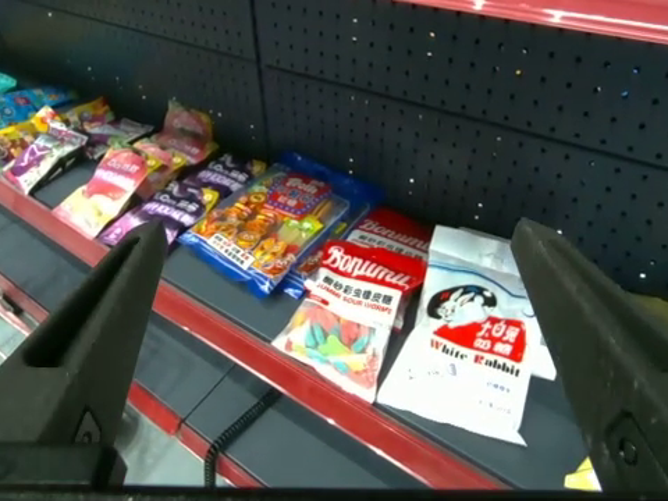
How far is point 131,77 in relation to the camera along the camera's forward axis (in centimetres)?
85.3

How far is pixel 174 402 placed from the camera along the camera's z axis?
903mm

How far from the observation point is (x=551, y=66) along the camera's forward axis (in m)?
0.473

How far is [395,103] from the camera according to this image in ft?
1.934

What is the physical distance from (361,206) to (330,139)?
11.2 cm

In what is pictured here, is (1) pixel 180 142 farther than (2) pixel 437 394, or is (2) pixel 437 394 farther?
(1) pixel 180 142

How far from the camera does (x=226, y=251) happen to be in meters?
0.583

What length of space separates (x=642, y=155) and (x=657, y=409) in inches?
19.51

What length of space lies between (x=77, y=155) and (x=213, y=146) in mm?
239

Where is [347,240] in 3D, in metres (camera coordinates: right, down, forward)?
(0.018, -0.013, 0.625)

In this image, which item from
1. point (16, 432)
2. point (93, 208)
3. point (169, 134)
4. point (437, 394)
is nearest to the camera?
point (16, 432)

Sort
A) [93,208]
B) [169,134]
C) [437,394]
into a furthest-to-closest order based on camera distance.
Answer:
1. [169,134]
2. [93,208]
3. [437,394]

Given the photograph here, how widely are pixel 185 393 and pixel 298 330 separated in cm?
51.6

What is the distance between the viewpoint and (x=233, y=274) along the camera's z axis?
0.570m

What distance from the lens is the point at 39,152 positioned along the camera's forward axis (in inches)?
29.98

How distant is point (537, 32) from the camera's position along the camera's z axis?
45.9 centimetres

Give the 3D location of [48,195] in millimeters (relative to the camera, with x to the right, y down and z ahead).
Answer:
(-470, -90, 725)

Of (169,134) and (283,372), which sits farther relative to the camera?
(169,134)

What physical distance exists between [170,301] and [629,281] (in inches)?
22.21

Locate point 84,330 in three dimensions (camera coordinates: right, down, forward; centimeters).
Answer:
(-4.5, 1.5, 8.0)

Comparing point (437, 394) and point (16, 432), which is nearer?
point (16, 432)

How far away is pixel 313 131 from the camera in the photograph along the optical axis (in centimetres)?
69.1

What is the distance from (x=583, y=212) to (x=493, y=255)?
0.116m
